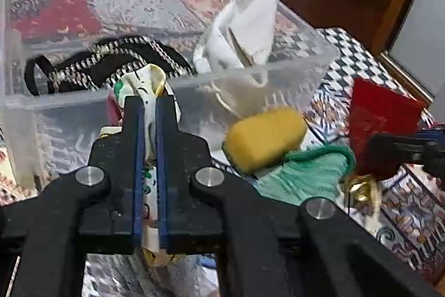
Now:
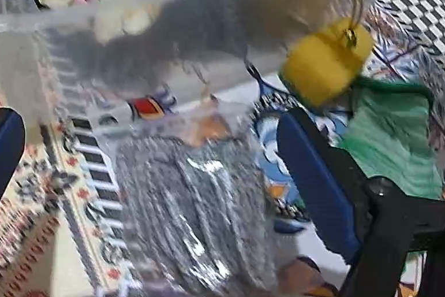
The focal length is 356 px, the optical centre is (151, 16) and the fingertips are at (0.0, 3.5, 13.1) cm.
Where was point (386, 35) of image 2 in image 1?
[331, 119]
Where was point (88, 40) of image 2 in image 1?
[76, 116]
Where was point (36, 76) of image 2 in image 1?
[33, 139]
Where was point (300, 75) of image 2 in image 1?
[235, 150]
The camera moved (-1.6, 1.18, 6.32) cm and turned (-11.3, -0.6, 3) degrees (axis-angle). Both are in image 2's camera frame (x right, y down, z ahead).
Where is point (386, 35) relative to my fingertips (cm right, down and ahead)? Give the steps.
In image 1: (331, 119)
Lens distortion: too large to triangulate
Depth by eye ≈ 25.0 cm
Right of the camera ≈ 19.6 cm
Down from the camera ≈ 1.6 cm
Offset = (right, down, depth) - fingertips = (19.6, 1.6, 25.0) - (0.0, 3.5, 13.1) = (19.6, -1.9, 11.9) cm
Between the fingers? no
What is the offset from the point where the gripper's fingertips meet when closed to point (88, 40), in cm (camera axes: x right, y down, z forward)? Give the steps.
In image 1: (76, 116)
Lens distortion: small
With the camera's turn undone = (76, 116) rotated by (11.3, 0.6, -3) degrees = (86, 47)
Shift in y = 47 - 40 = 7 px, too small to triangulate
Depth by eye ≈ 13.8 cm
Right of the camera = (x - centre x) × depth / focal length = (88 - 151) × 13.8 / 356 = -2.4 cm
Down from the camera = (y - centre y) × depth / focal length = (40 - 16) × 13.8 / 356 = 0.9 cm
Offset = (right, down, depth) - fingertips = (-2.4, 0.9, 13.8) - (0.0, 3.5, 13.1) = (-2.4, -2.6, 0.7) cm
Between the fingers? no
